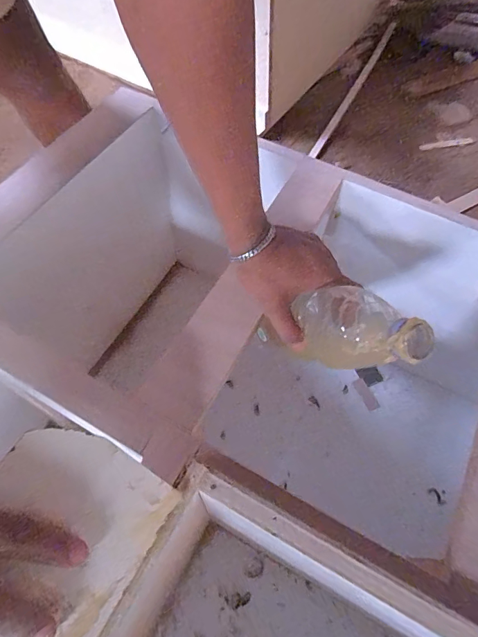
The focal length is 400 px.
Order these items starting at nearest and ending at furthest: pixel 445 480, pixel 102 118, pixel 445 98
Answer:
1. pixel 102 118
2. pixel 445 480
3. pixel 445 98

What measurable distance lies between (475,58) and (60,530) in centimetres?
187.0

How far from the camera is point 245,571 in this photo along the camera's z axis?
23.93 inches

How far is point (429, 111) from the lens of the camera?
1.336 m

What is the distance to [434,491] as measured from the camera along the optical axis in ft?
2.211

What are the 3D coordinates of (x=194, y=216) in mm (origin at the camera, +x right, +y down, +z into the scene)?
(-77, -177, 698)

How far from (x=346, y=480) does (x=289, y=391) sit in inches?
6.99

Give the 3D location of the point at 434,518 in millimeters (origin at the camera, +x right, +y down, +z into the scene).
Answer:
(317, 324, 653)

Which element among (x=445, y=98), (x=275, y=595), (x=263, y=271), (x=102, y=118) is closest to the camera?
(x=263, y=271)

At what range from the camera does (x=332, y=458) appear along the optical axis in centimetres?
70.8

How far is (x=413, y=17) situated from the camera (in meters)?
1.619

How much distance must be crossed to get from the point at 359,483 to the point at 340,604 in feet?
0.585

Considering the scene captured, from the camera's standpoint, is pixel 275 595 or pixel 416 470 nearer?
pixel 275 595

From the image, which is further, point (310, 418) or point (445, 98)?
point (445, 98)

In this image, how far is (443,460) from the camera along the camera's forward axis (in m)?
0.691

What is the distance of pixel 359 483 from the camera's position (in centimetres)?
68.9

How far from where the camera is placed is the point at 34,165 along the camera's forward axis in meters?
0.494

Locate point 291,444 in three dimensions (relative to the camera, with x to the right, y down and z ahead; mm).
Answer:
(92, 223, 711)

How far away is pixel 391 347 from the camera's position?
304 mm

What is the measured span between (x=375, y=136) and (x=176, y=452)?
158.3 centimetres

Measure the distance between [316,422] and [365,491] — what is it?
0.137 meters

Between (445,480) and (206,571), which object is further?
(445,480)

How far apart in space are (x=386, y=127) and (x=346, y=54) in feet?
1.011
